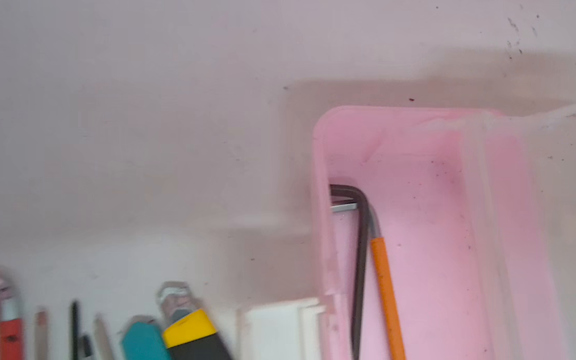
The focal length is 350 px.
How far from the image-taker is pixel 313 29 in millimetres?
327

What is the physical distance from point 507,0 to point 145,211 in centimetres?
41.3

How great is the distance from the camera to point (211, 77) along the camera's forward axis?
11.87 inches

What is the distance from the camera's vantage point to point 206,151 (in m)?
0.284

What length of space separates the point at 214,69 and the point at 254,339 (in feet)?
0.687

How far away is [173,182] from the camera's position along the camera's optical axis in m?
0.274

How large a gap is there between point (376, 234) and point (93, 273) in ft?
0.666

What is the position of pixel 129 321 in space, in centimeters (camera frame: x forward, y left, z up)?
(24.5, 10.5, -9.0)

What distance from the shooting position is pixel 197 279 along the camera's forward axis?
257 mm

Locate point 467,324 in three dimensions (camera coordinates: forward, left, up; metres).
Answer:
(0.263, -0.147, -0.111)

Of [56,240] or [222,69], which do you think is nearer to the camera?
[56,240]

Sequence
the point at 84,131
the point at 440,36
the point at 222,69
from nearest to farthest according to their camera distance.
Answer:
1. the point at 84,131
2. the point at 222,69
3. the point at 440,36

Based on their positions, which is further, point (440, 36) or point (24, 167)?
point (440, 36)

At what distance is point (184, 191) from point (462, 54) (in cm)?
29.0

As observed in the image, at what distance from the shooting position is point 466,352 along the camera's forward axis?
0.257 meters

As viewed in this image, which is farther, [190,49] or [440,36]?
[440,36]

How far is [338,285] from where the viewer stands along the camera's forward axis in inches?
7.74

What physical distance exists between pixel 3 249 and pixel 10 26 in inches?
6.21

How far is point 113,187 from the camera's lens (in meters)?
0.269

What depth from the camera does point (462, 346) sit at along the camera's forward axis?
258mm

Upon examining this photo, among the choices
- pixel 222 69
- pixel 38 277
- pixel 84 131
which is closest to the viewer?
pixel 38 277

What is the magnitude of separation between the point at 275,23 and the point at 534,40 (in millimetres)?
280

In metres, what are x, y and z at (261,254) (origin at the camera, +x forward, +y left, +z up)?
(0.265, 0.018, -0.053)
